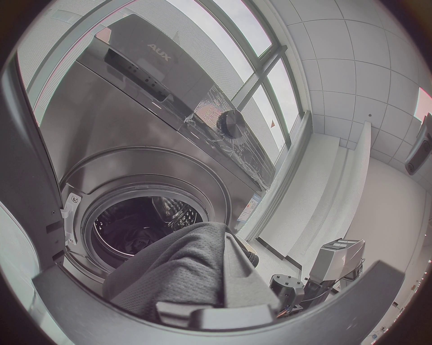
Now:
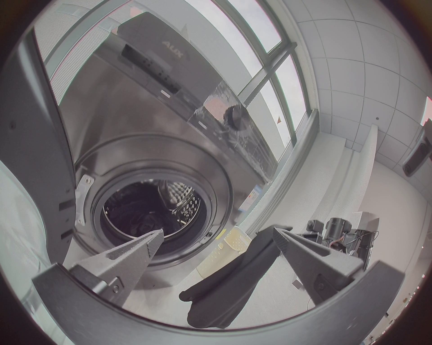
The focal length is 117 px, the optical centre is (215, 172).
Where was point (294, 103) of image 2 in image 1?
[287, 106]
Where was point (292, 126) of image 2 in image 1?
[286, 129]
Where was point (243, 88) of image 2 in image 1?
[236, 93]
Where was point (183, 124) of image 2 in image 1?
[174, 134]
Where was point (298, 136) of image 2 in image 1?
[292, 138]
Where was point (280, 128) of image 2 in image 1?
[273, 132]
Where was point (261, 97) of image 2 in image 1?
[254, 102]
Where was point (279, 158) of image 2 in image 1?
[275, 162]
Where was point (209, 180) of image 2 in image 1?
[204, 193]
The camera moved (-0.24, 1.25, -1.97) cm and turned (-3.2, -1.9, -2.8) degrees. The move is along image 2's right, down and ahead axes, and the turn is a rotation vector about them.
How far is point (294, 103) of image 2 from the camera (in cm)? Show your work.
In image 1: (287, 106)
Lens distortion: too large to triangulate
Depth ~ 150.2 cm
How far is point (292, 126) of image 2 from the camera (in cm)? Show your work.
In image 1: (286, 129)
Lens distortion: too large to triangulate
Depth ~ 165.8 cm
